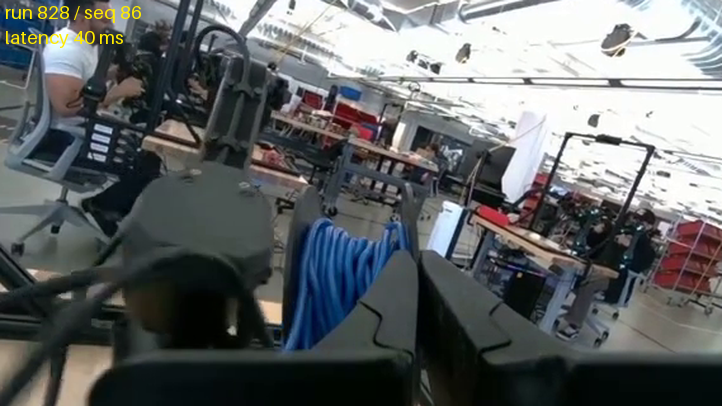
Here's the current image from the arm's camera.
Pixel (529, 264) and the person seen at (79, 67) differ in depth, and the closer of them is the person seen at (79, 67).
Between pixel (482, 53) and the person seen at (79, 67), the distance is 4.40 m.
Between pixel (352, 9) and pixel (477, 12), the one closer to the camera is pixel (477, 12).
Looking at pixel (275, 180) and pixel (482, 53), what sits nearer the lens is pixel (275, 180).
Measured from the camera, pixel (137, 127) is 1.91 m away.
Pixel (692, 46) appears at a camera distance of 3.19 m.
